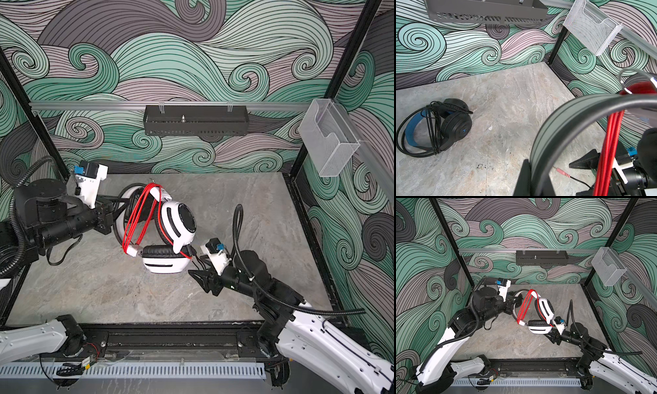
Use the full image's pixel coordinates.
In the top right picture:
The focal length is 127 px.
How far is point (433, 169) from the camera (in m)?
0.413
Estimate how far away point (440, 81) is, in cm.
63.7
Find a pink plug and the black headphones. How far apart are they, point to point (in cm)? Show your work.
Pink plug: at (563, 172), depth ≈ 50.7 cm
Black headphones: at (451, 125), depth ≈ 41.9 cm
Gap in the image plane ≈ 43.5 cm
Depth gap = 50.7 − 41.9 = 8.8 cm
Distance = √(gap in the image plane² + depth gap²) = √(43.5² + 8.8²) = 44.4 cm
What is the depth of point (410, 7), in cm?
41.1
